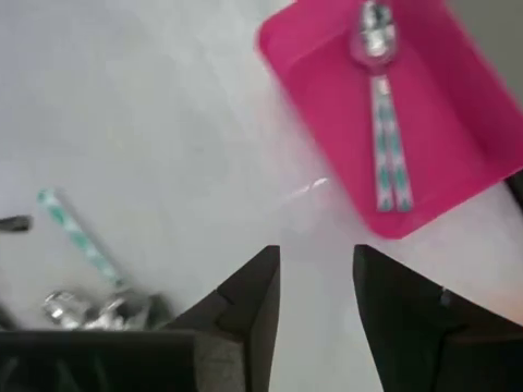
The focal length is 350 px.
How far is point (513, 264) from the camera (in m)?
0.285
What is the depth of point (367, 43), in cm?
29.3
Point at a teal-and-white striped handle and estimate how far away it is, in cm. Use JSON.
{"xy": [48, 199], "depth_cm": 34.7}
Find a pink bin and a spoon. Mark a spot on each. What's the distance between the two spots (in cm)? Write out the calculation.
Pink bin: pixel (467, 131), depth ≈ 29.0 cm
Spoon: pixel (373, 45), depth ≈ 29.1 cm
Gap in the image plane ≈ 10.6 cm
Depth gap = 29.1 - 29.0 = 0.1 cm
Distance = sqrt(gap in the image plane^2 + depth gap^2) = sqrt(10.6^2 + 0.1^2) = 10.6 cm
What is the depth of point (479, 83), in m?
0.249
